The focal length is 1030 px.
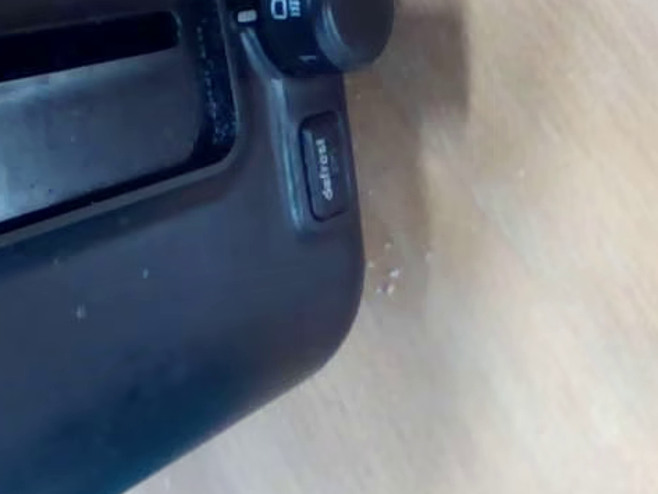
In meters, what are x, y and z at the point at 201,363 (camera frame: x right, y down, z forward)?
(-0.032, 0.029, 0.260)

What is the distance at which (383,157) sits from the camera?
0.341 metres

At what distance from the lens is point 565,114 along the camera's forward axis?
0.294 meters

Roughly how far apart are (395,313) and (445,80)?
86 millimetres

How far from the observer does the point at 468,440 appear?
13.83 inches

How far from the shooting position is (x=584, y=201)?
298 mm

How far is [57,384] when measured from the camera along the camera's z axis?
8.87 inches

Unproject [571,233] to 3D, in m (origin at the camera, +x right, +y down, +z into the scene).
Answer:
(0.072, -0.004, 0.303)

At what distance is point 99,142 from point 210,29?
0.044 metres

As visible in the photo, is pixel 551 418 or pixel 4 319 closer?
pixel 4 319

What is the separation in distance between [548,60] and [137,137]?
12.1cm

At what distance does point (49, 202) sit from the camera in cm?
22.6

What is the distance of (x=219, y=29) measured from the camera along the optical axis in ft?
0.853

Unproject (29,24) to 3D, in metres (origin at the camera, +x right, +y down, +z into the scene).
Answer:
(-0.062, -0.046, 0.222)

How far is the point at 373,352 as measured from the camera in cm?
36.9

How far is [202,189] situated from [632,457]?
0.157m

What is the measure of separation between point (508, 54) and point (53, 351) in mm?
156

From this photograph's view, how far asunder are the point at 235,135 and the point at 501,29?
0.294 feet

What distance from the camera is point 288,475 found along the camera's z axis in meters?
0.416

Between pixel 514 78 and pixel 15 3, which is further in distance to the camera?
pixel 514 78
